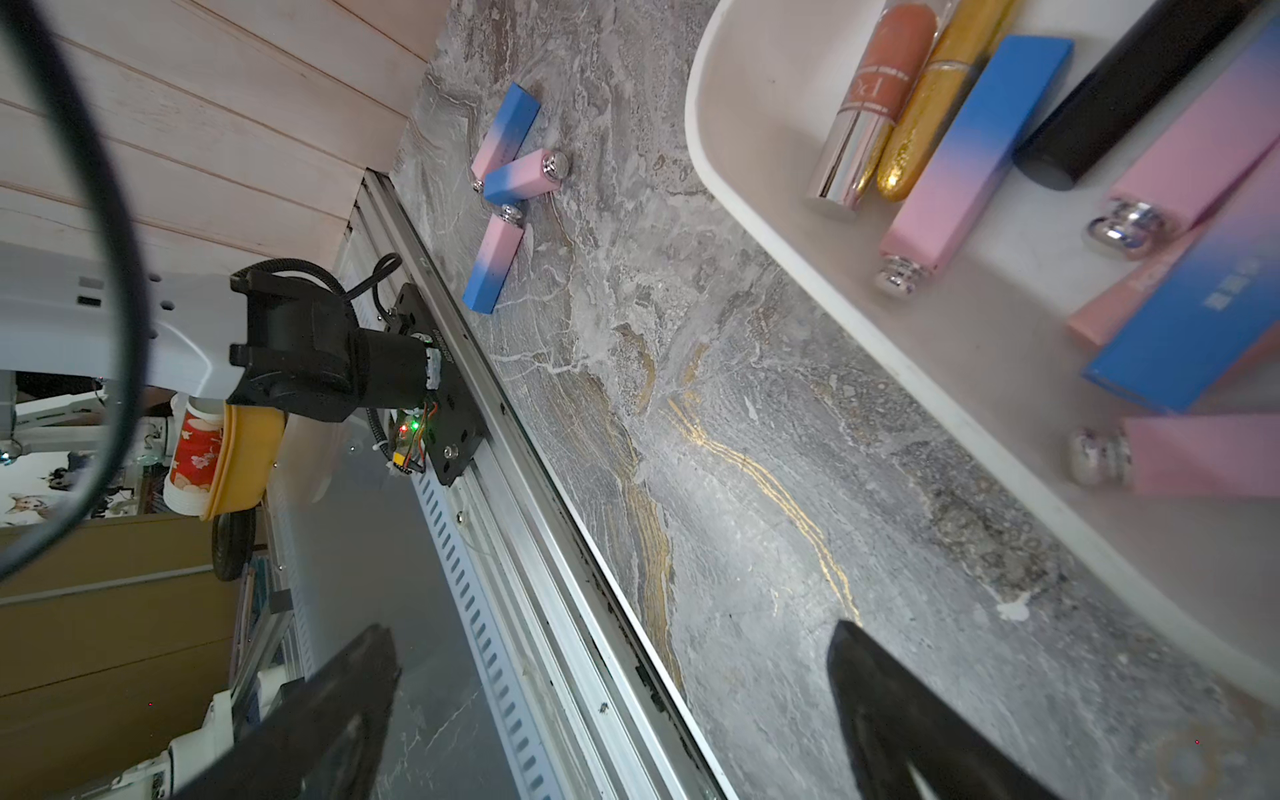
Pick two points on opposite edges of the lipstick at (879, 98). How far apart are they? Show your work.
Real size ≈ 2.1 cm
Edge pixels: (850, 86), (902, 109)
Size in pixels = √((902 − 850)² + (109 − 86)²) = 57 px
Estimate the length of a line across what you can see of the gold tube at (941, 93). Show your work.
Real size ≈ 1.7 cm
Edge pixels: (919, 80), (961, 104)
Size in pixels = √((961 − 919)² + (104 − 80)²) = 48 px
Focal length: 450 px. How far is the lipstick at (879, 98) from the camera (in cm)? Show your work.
Depth = focal length × real size / size in pixels = 450 × 2.1 / 57 = 16.6 cm
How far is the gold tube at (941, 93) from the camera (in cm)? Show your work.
Depth = focal length × real size / size in pixels = 450 × 1.7 / 48 = 15.9 cm
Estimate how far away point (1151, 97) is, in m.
0.130
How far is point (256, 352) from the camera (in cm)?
27.8
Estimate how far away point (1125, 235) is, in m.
0.130
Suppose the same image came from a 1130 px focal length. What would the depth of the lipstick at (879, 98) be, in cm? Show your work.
Depth = focal length × real size / size in pixels = 1130 × 2.1 / 57 = 41.6 cm
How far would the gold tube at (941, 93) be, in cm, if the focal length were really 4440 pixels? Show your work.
Depth = focal length × real size / size in pixels = 4440 × 1.7 / 48 = 157.2 cm
